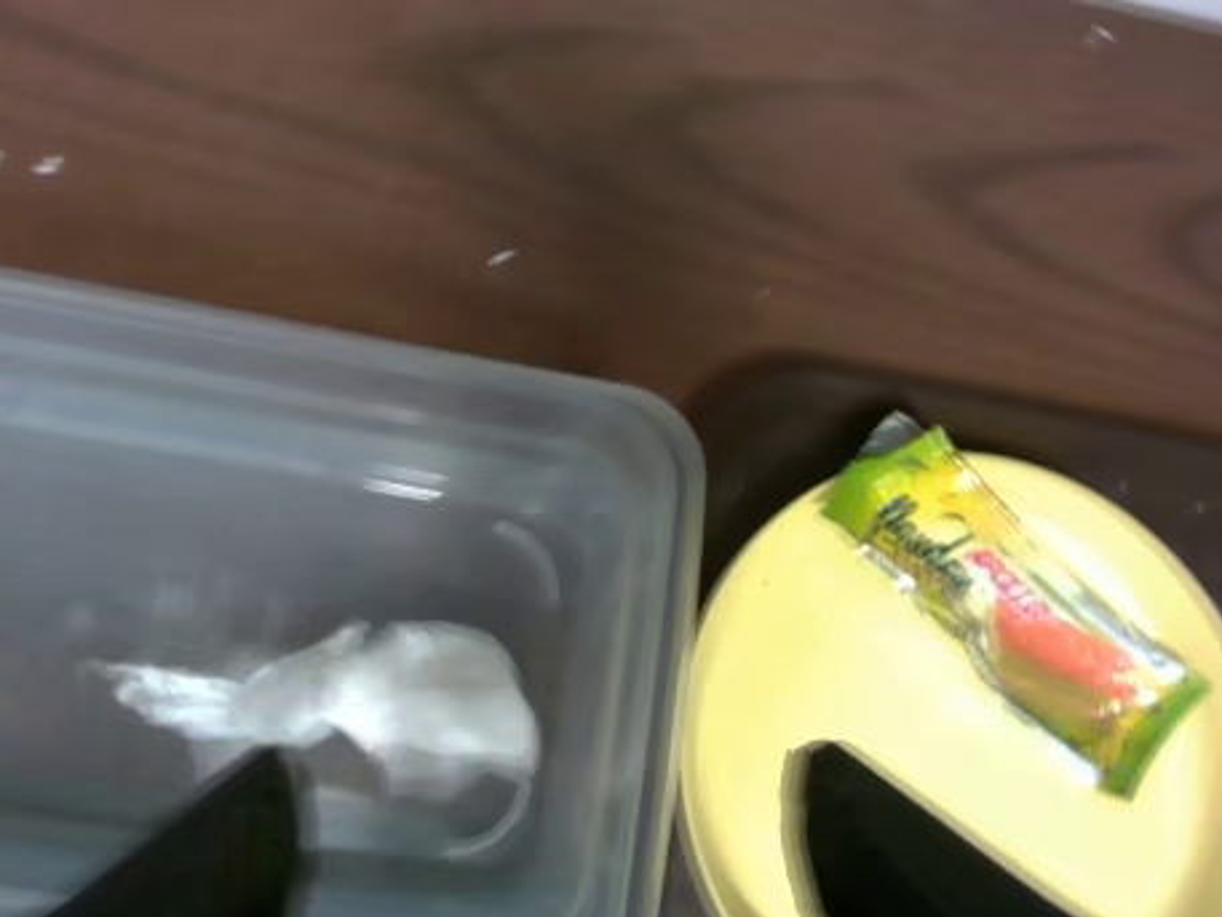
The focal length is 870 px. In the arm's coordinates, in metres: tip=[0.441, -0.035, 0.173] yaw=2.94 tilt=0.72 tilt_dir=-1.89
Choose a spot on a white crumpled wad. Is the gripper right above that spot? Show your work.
White crumpled wad: at (391, 709)
Where the gripper would land: (476, 738)
Gap right in the image ≈ -0.026 m
Gap up in the image ≈ 0.008 m
Image right, in the arm's axes = (cos(yaw), sin(yaw)) = (cos(2.94), sin(2.94)) = (-0.980, 0.200)
Image up, in the arm's axes = (-sin(yaw), cos(yaw)) = (-0.200, -0.980)
Move = gap right × image right + gap up × image up = -0.026 × (-0.980, 0.200) + 0.008 × (-0.200, -0.980) = (0.024, -0.013) m
Target = tip + move = (0.441, -0.035) + (0.024, -0.013) = (0.465, -0.048) m
Distance to move = √(0.024² + (-0.013)²) = 0.027 m
Lined up (within 0.02 m)? 0.027 ≥ 0.02, so no
